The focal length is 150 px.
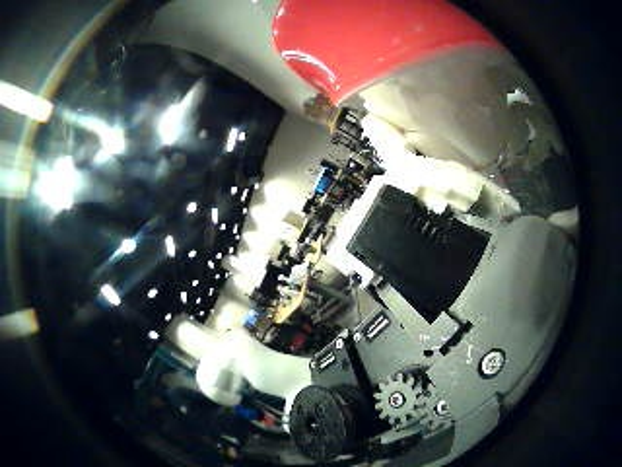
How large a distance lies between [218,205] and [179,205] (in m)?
1.555

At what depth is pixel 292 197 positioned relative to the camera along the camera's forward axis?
6087 millimetres

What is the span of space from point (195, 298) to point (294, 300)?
6122 millimetres

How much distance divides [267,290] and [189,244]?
350.5cm

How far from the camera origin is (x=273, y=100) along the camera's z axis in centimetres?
383.7

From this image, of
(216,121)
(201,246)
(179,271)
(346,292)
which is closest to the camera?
(346,292)

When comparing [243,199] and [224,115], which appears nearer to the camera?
[224,115]

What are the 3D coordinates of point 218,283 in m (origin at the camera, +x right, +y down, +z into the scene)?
(-4.510, 2.625, 6.427)

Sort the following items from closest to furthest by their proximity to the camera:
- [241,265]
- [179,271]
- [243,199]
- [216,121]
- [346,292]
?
[346,292], [216,121], [179,271], [243,199], [241,265]

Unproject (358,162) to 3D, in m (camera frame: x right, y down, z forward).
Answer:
(1.594, -2.186, 4.330)

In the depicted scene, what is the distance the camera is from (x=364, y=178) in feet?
10.570

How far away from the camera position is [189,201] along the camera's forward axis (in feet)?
10.480

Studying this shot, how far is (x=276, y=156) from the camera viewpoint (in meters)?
5.633

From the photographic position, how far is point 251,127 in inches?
154.06

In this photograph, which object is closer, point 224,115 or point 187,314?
point 224,115

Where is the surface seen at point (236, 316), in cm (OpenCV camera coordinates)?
(-351.4, 413.8, 605.5)

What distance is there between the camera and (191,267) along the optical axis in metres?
4.260

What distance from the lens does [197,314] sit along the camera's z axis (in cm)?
534.1

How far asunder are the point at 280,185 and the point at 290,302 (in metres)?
5.206

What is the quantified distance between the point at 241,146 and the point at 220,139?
1012 mm

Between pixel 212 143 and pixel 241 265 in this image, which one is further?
pixel 241 265

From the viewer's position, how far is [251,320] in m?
2.881

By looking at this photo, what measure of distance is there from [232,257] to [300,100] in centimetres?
717.4
